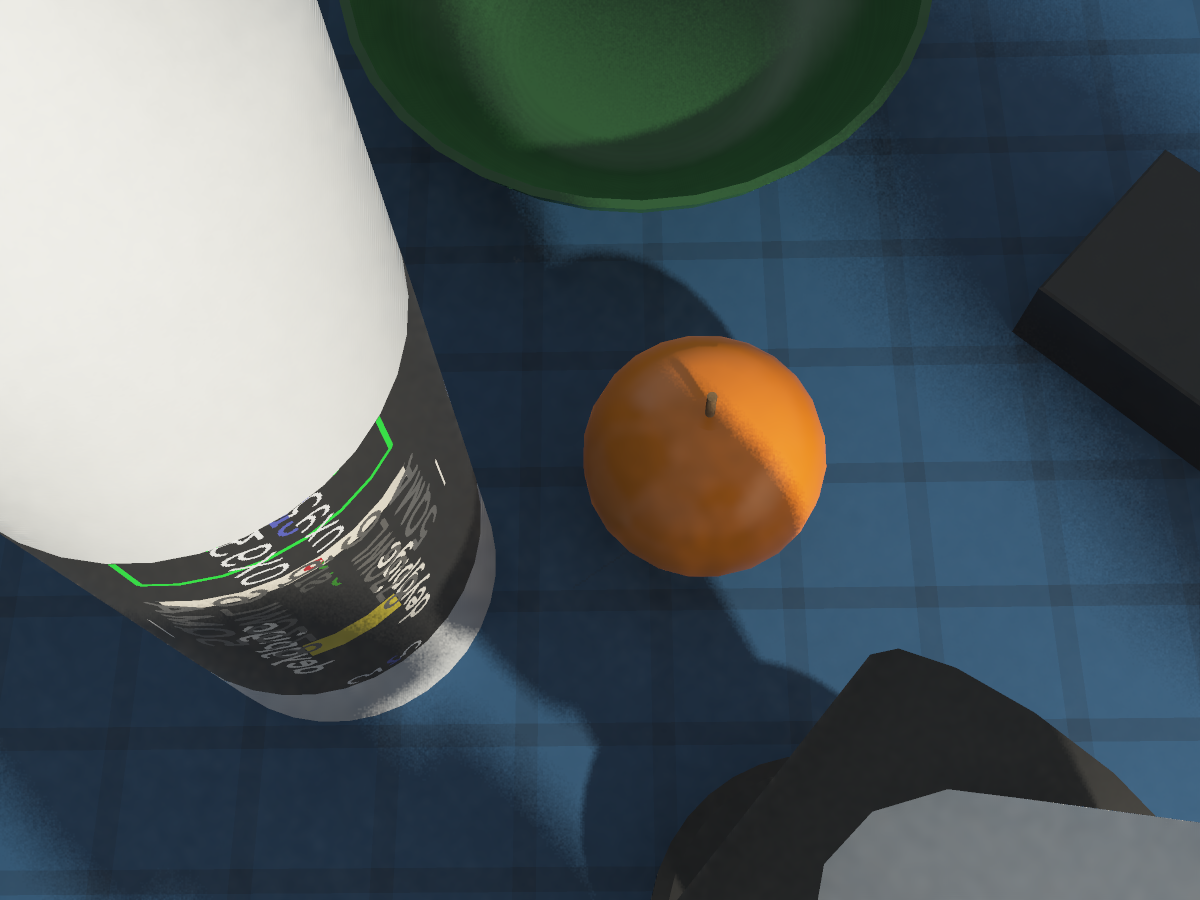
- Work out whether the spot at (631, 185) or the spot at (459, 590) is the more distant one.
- The spot at (631, 185)
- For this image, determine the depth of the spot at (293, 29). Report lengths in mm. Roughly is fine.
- Approx. 150 millimeters
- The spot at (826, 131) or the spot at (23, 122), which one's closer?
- The spot at (23, 122)
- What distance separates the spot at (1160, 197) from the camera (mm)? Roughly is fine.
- Approx. 374 millimeters
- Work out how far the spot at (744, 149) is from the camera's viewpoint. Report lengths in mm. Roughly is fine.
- Approx. 405 millimeters
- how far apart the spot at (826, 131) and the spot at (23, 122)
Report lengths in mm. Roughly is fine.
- Approx. 290 millimeters
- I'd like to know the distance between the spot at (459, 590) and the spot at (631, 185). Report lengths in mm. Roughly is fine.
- Approx. 147 millimeters
